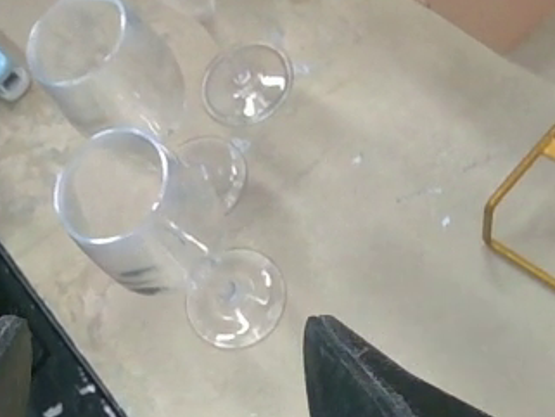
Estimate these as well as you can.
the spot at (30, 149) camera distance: 0.590 m
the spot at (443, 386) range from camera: 0.436 m
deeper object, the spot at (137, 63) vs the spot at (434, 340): The spot at (434, 340)
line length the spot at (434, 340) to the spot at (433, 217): 0.077 m
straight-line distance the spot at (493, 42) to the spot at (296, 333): 0.222 m
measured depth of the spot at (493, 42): 0.503 m
